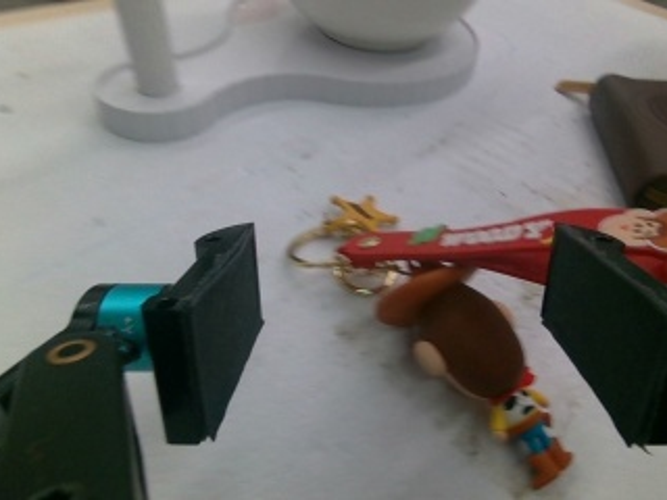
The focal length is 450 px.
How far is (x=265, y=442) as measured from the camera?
0.13 meters

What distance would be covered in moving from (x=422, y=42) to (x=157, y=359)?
0.27 meters

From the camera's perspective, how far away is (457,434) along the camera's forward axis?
13.4cm

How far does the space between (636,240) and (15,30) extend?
1.166ft

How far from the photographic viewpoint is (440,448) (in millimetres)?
131

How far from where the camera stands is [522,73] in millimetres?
312

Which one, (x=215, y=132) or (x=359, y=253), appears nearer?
(x=359, y=253)

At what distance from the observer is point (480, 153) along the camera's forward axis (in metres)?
0.24

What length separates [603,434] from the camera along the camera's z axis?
0.446 feet

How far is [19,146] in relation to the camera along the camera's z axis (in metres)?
0.21

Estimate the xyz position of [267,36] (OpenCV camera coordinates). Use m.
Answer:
(-0.040, -0.131, 0.280)

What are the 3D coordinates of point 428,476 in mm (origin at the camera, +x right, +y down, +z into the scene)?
(27, 64, 125)

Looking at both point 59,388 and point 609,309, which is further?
point 609,309

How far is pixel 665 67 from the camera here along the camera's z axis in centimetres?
34.4

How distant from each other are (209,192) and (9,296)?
3.17 inches

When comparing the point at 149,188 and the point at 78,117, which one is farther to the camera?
the point at 78,117

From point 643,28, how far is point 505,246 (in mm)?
416

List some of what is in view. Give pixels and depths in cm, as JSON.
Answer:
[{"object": "red strap", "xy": [530, 234], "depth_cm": 13.1}]
